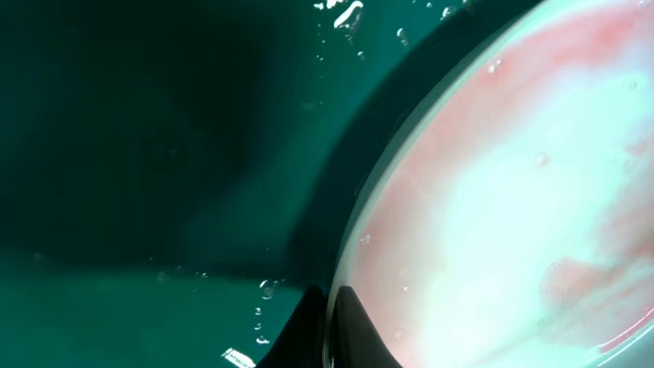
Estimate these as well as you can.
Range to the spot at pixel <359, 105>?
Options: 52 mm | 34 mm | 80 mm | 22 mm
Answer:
80 mm
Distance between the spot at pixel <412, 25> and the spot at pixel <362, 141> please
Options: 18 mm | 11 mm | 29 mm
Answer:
29 mm
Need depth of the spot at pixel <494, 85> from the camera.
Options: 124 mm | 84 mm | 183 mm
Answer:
84 mm
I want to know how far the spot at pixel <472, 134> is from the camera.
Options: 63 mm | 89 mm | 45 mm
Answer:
89 mm
